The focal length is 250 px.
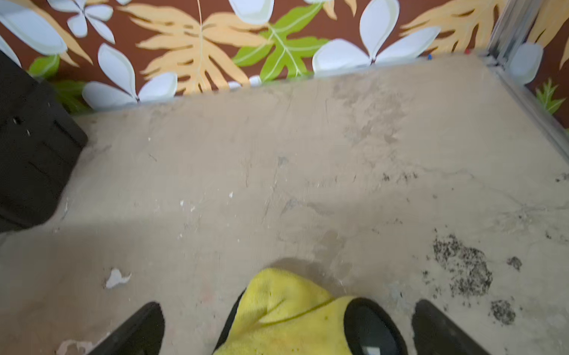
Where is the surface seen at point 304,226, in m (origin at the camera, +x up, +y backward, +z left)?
(-0.055, -0.307, -0.023)

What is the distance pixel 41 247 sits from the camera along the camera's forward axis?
1.164 feet

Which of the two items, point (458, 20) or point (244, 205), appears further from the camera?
point (458, 20)

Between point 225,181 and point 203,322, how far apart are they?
16.9cm

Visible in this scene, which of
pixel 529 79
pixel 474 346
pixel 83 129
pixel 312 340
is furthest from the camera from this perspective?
pixel 83 129

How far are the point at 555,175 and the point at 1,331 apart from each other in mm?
664

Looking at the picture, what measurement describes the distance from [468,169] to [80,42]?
665 mm

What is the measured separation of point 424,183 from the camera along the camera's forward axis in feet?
1.02

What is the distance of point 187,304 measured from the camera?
0.913 feet

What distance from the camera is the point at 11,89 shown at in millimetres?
346

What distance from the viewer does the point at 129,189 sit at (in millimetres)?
389

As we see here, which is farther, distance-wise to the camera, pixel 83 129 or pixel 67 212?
pixel 83 129

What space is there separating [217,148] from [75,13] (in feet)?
1.09

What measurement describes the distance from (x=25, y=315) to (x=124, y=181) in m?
0.18

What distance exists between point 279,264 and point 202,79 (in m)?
0.40

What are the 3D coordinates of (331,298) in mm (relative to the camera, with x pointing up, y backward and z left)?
(-107, -241, -45)

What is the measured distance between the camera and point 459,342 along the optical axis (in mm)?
73

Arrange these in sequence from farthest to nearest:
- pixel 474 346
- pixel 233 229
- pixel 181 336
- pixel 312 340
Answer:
pixel 233 229 → pixel 181 336 → pixel 312 340 → pixel 474 346

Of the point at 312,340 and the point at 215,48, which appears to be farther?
the point at 215,48

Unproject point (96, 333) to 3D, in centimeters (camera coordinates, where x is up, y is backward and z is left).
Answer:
(-15.8, -27.7, 20.5)

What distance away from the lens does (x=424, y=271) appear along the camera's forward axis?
258 millimetres

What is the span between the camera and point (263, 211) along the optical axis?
32.8 cm

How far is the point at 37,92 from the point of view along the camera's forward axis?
14.89 inches
